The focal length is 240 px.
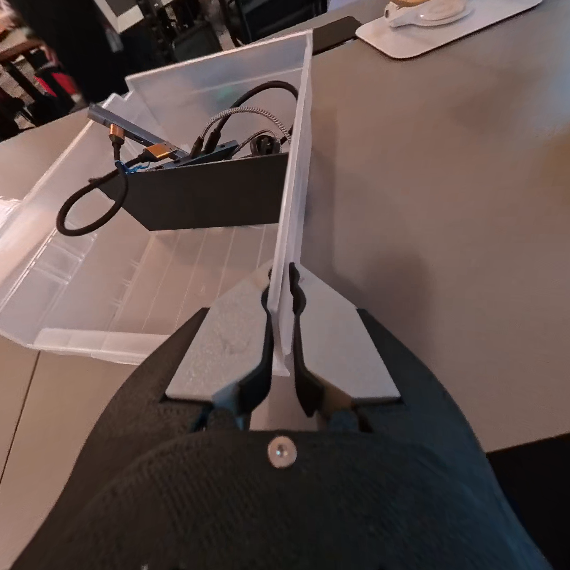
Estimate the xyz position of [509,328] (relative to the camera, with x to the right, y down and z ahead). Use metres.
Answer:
(0.155, 0.030, 0.164)

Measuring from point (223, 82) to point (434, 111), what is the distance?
246mm

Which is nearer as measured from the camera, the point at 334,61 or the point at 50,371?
the point at 50,371

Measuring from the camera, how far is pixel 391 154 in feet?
0.878

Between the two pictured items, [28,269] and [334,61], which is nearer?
[28,269]

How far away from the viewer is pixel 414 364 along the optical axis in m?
0.073

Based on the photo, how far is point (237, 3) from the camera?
1260 millimetres

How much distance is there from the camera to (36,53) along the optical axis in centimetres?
152.5

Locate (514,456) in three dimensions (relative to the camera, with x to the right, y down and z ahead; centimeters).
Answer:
(12.9, 9.6, 13.4)

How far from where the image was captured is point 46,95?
73.70 inches

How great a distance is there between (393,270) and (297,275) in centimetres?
12.3

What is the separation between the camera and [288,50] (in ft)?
0.765

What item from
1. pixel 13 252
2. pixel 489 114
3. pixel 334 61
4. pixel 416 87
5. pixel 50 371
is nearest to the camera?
pixel 13 252

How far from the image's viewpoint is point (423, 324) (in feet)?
0.583

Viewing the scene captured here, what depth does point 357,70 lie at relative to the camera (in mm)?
368

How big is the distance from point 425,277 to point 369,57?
400mm

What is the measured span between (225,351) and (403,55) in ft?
1.615

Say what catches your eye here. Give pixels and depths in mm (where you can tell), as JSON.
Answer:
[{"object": "grey-brown table", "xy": [447, 215], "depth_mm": 216}, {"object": "black cable", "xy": [89, 203]}, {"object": "dark hub", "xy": [213, 151], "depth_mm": 224}, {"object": "grey hub", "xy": [129, 126], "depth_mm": 214}, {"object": "black divider", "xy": [210, 194], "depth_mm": 219}, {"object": "clear plastic bin", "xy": [293, 172]}]
